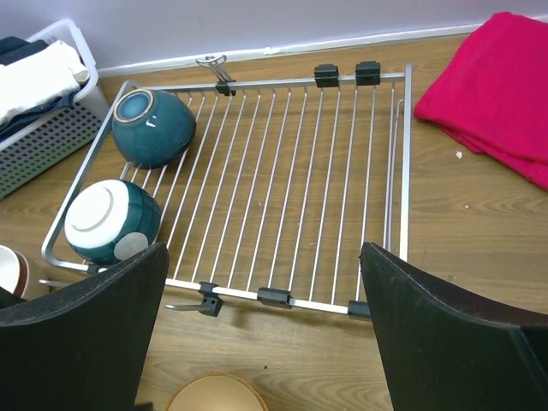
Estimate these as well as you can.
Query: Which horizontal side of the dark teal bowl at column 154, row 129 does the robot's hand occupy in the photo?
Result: right
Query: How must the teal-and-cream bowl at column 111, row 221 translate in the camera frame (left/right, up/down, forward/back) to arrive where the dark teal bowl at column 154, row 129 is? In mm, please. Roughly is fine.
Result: 28 mm right; 120 mm up; 61 mm forward
